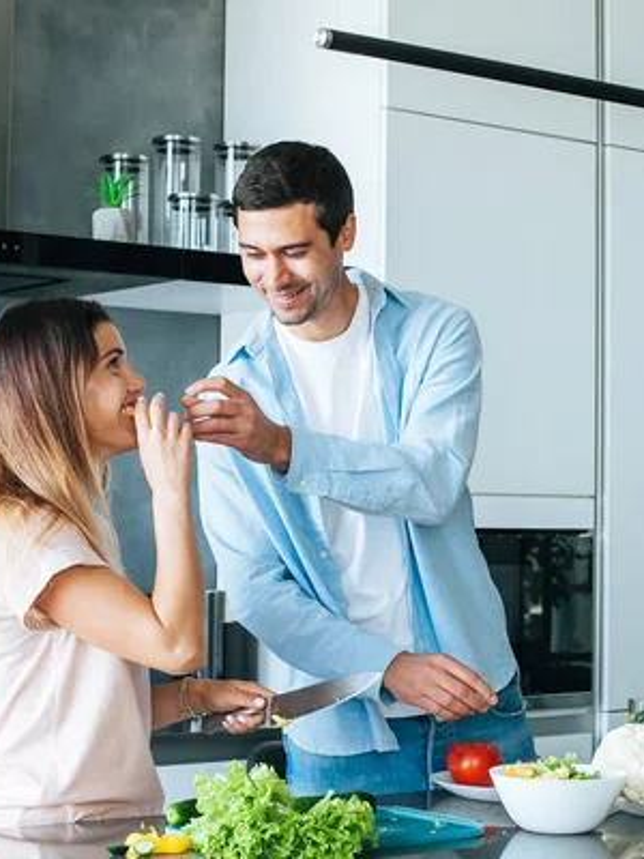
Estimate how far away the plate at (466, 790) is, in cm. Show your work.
Endpoints: (431, 779), (499, 797)
Actual size ~ 8.9 cm
Size in the image = sqrt((499 - 431)**2 + (797 - 779)**2) = 70 px
Focal length ~ 1750 px
Distance = focal length * actual size / size in the image = 1750 * 8.9 / 70 = 222.5 cm
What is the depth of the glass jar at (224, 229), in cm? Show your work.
Endpoints: (224, 199), (226, 253)
Actual size ~ 12.2 cm
Size in the image = sqrt((226 - 224)**2 + (253 - 199)**2) = 54 px
Distance = focal length * actual size / size in the image = 1750 * 12.2 / 54 = 395.4 cm
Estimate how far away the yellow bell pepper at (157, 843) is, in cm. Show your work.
Endpoints: (124, 846), (191, 840)
Actual size ~ 6.6 cm
Size in the image = sqrt((191 - 124)**2 + (846 - 840)**2) = 67 px
Distance = focal length * actual size / size in the image = 1750 * 6.6 / 67 = 172.4 cm
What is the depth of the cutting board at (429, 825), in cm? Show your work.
Endpoints: (375, 827), (484, 827)
Actual size ~ 12.2 cm
Size in the image = 484 - 375 = 109 px
Distance = focal length * actual size / size in the image = 1750 * 12.2 / 109 = 195.9 cm
